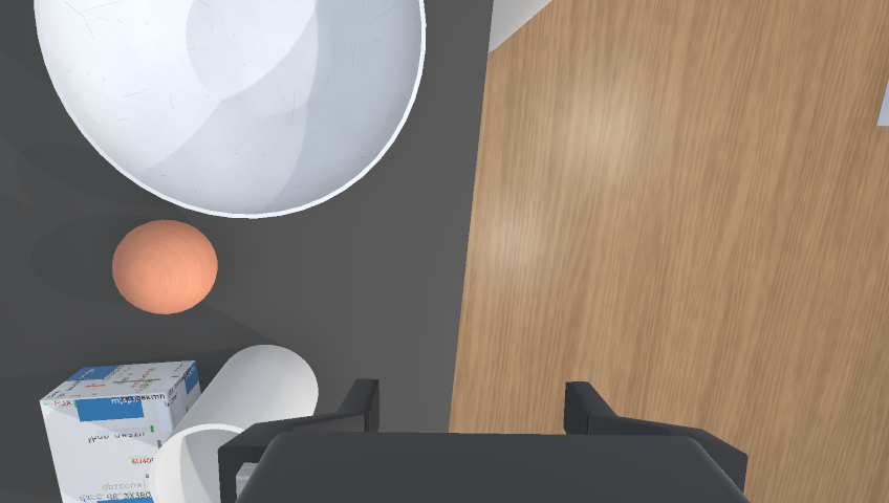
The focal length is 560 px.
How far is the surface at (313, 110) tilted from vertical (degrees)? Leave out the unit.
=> 66
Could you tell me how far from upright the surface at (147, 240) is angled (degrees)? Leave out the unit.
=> 43
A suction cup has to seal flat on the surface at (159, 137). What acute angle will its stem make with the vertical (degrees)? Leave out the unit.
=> 36
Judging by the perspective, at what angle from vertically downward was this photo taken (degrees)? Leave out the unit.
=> 13
